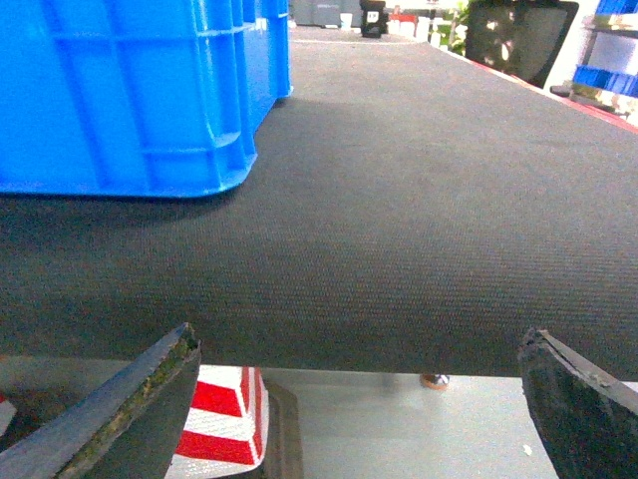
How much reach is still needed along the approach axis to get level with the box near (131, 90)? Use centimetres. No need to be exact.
12 centimetres from the fingertips.
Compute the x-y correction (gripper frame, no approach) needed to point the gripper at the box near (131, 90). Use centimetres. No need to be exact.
You'd move 10 centimetres to the left and 4 centimetres up.
